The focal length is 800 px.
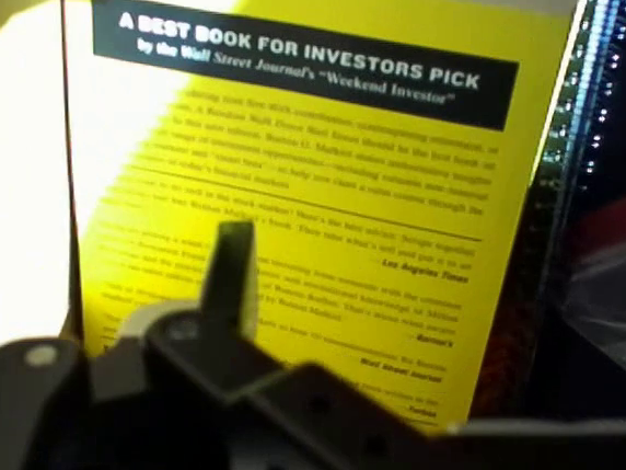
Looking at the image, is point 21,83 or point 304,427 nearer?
point 304,427

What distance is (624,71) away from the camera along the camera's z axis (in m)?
0.239

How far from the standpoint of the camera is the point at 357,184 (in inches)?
9.25

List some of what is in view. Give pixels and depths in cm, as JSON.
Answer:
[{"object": "yellow book", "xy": [302, 139], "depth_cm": 23.1}, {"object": "spiral-bound notebook", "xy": [596, 76], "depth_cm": 23.4}]

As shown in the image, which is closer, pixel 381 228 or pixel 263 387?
pixel 263 387

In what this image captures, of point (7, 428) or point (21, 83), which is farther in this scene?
point (21, 83)

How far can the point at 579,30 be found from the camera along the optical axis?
0.222 m

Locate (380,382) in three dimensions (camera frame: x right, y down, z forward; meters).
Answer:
(0.023, 0.049, 0.271)

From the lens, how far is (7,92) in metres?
0.209

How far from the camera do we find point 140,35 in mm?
226

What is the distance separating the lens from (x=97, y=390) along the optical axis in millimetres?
112

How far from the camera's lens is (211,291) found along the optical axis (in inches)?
5.10

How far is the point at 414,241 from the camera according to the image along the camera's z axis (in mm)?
241

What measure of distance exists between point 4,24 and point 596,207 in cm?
18.3

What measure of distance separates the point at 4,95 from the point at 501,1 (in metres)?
0.132

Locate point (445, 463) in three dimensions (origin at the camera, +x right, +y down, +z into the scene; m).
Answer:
(0.013, 0.023, 0.082)

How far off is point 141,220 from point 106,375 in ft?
0.494

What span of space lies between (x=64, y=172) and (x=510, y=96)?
14.0 cm
